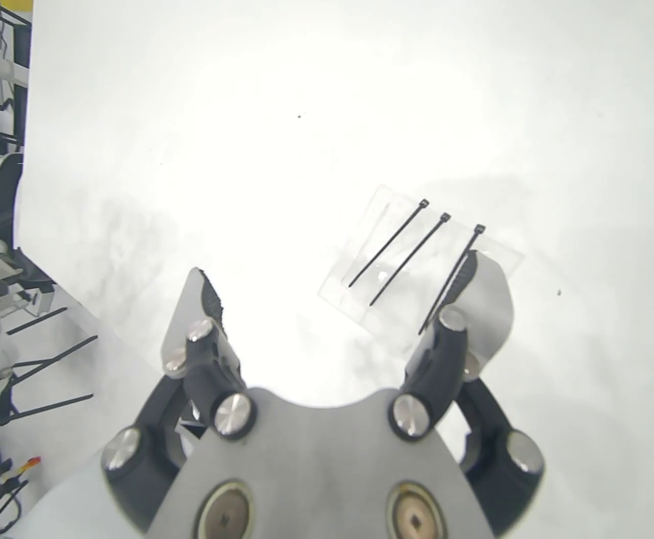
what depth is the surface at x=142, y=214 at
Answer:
30.5 cm
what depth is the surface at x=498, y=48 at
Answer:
15.2 cm
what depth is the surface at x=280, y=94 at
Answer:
21.5 cm
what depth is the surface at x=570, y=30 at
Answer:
13.8 cm
